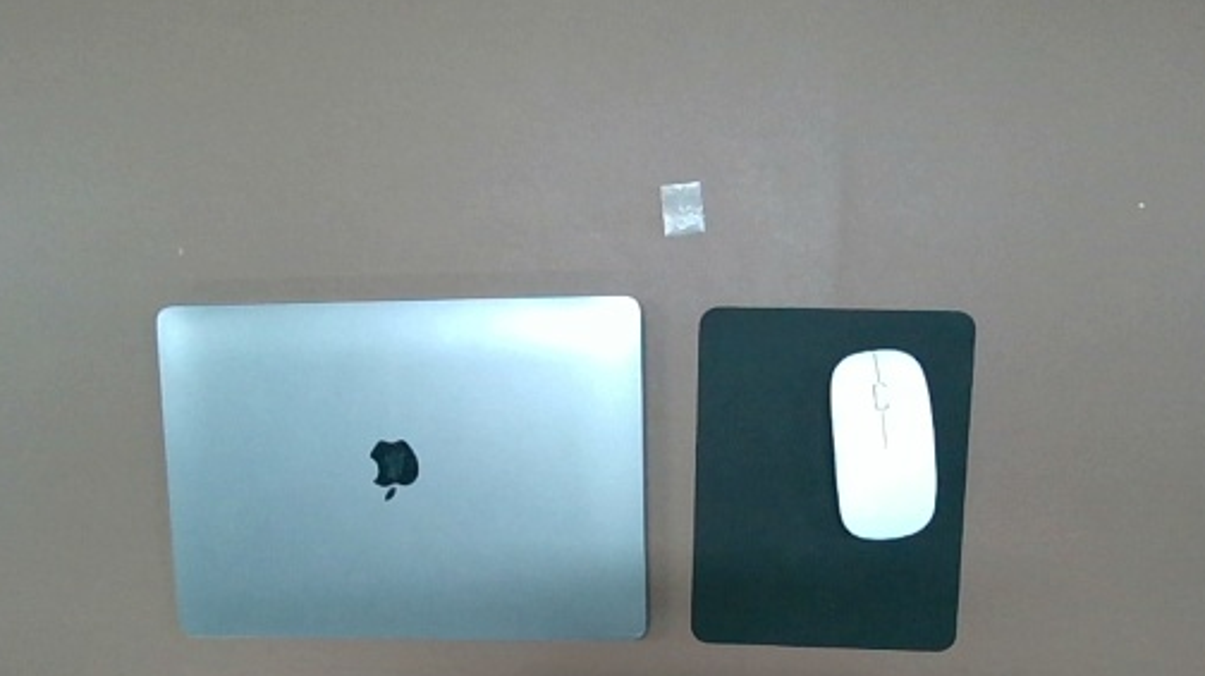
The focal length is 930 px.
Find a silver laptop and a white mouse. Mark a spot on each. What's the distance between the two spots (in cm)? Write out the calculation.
Silver laptop: pixel (414, 469), depth: about 57.4 cm
White mouse: pixel (881, 402), depth: about 53.8 cm
Gap in the image plane: about 28.2 cm
Depth gap = 57.4 - 53.8 = 3.6 cm
Straight-line distance = sqrt(gap in the image plane^2 + depth gap^2) = sqrt(28.2^2 + 3.6^2) = 28.4 cm
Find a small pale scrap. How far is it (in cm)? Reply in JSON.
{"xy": [684, 194], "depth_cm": 54.8}
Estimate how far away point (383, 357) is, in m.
0.566
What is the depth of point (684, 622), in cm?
58.2
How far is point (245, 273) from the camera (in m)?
0.575
